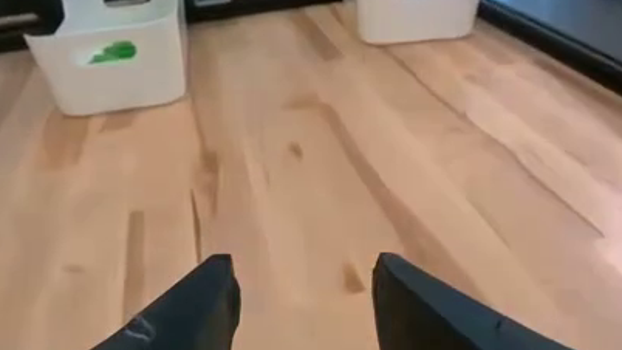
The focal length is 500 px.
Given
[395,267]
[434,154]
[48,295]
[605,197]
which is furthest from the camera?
[434,154]

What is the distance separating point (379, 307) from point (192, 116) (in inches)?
14.95

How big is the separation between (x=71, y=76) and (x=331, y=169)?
0.840ft

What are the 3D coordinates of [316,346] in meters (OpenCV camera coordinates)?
(0.002, 0.083, 0.244)

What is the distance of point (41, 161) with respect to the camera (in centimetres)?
39.9

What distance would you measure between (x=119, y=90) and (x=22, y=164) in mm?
110

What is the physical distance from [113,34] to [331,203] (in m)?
0.248

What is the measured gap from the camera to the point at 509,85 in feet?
1.544

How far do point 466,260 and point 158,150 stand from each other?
250 millimetres

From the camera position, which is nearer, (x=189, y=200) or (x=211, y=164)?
(x=189, y=200)

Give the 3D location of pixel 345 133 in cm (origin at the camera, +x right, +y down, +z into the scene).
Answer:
(2.7, -3.3, 41.4)

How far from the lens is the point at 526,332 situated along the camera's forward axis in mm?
74

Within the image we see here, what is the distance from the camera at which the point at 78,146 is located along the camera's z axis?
419 mm

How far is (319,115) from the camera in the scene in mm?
442

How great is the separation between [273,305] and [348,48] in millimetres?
372

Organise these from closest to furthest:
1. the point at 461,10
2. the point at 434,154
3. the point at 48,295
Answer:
the point at 48,295, the point at 434,154, the point at 461,10

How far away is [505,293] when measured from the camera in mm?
269

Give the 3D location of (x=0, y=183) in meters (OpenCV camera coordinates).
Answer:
(-0.245, 0.006, 0.375)

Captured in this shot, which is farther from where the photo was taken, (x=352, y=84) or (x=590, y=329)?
(x=352, y=84)

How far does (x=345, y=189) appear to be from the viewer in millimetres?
350

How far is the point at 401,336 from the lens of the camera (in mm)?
90

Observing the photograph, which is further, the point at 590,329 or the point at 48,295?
the point at 48,295

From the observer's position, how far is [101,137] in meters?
0.430
